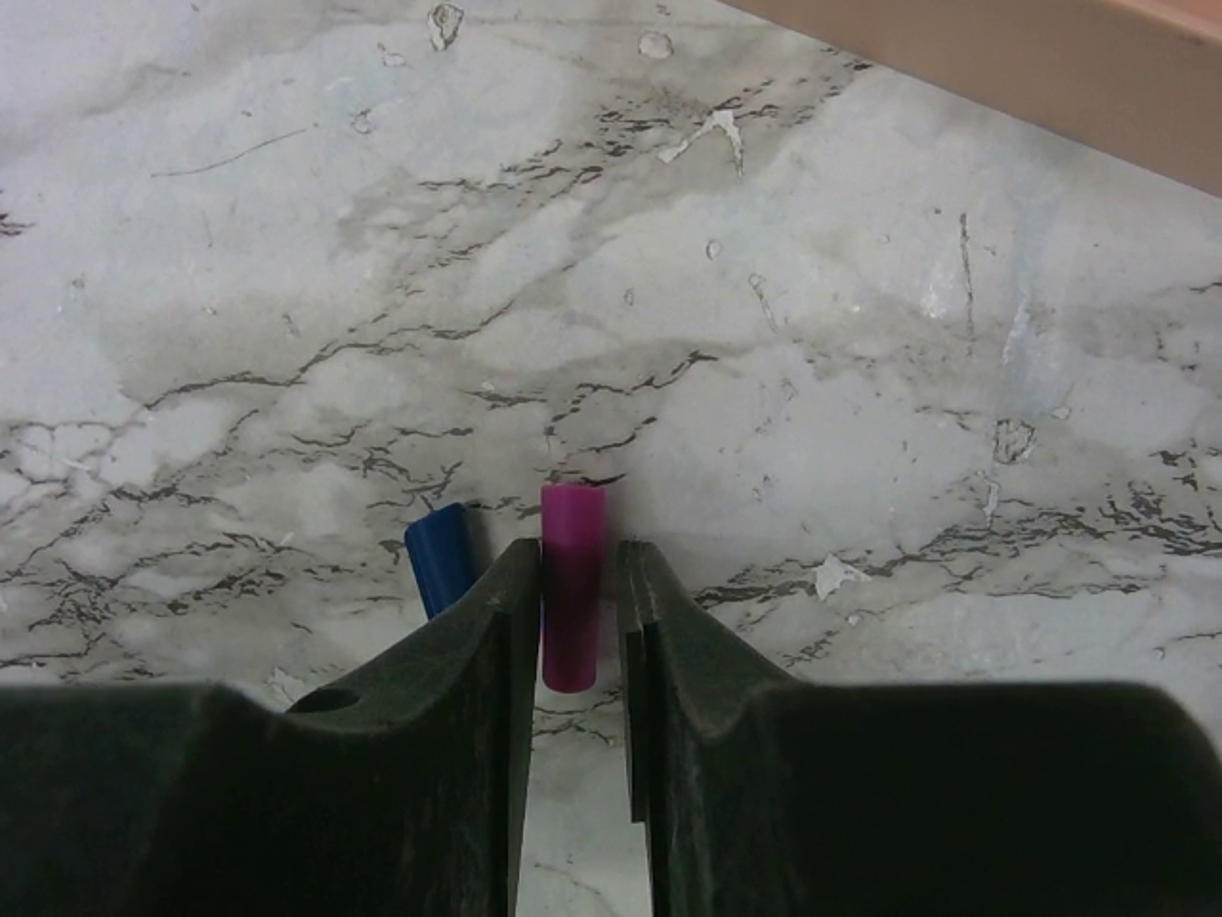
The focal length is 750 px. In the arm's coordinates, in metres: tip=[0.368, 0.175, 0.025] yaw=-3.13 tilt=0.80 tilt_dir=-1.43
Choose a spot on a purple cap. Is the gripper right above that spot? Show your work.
Purple cap: pixel (575, 520)
Spot straight below the gripper: (580, 554)
Gap right in the image ≈ 0.000 m
Gap up in the image ≈ 0.008 m
Image right, in the arm's axes = (cos(yaw), sin(yaw)) = (cos(-3.13), sin(-3.13)) = (-1.000, -0.012)
Image up, in the arm's axes = (-sin(yaw), cos(yaw)) = (0.012, -1.000)
Move = gap right * image right + gap up * image up = 0.000 * (-1.000, -0.012) + 0.008 * (0.012, -1.000) = (0.000, -0.008) m
Goal = tip + move = (0.368, 0.175) + (0.000, -0.008) = (0.368, 0.167) m
Length of the move = sqrt(0.000^2 + (-0.008)^2) = 0.008 m
Lined up (within 0.02 m)? 0.008 < 0.02, so yes
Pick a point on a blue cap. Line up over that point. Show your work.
Blue cap: pixel (442, 551)
Spot straight below the gripper: (580, 554)
Gap right in the image ≈ -0.028 m
Gap up in the image ≈ 0.001 m
Image right, in the arm's axes = (cos(yaw), sin(yaw)) = (cos(-3.13), sin(-3.13)) = (-1.000, -0.012)
Image up, in the arm's axes = (-sin(yaw), cos(yaw)) = (0.012, -1.000)
Move = gap right * image right + gap up * image up = -0.028 * (-1.000, -0.012) + 0.001 * (0.012, -1.000) = (0.028, -0.001) m
Goal = tip + move = (0.368, 0.175) + (0.028, -0.001) = (0.396, 0.174) m
Length of the move = sqrt(0.028^2 + (-0.001)^2) = 0.028 m
Already lined up (within 0.02 m)? 0.028 >= 0.02, so no
